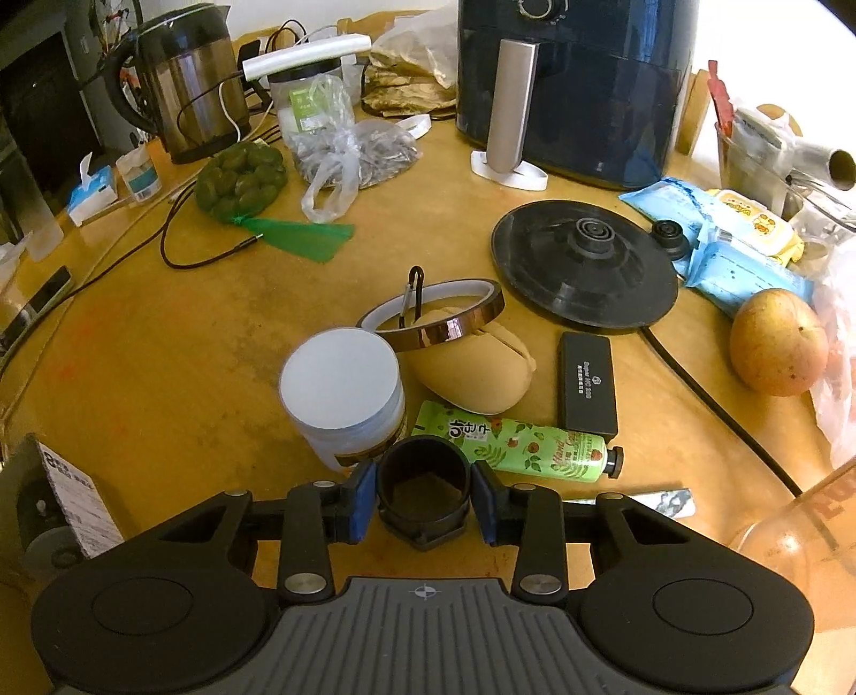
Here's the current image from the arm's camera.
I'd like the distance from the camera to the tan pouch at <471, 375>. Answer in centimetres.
19.5 centimetres

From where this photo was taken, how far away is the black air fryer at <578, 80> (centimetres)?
28.2 centimetres

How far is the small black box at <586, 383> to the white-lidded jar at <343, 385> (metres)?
0.137 metres

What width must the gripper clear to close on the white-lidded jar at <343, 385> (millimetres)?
52 millimetres

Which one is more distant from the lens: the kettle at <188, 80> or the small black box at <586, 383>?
the kettle

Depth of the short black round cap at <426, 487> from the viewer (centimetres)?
17.4 centimetres

